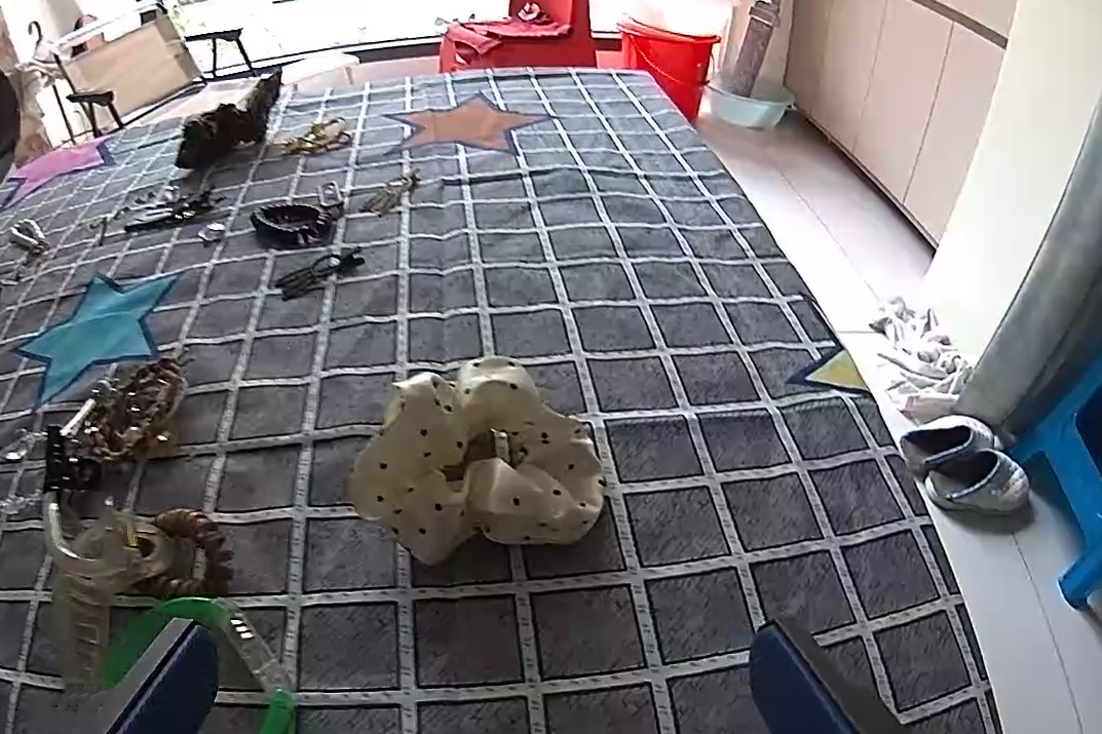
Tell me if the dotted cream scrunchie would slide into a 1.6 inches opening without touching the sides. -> no
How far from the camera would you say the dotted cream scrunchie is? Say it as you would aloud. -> nine inches
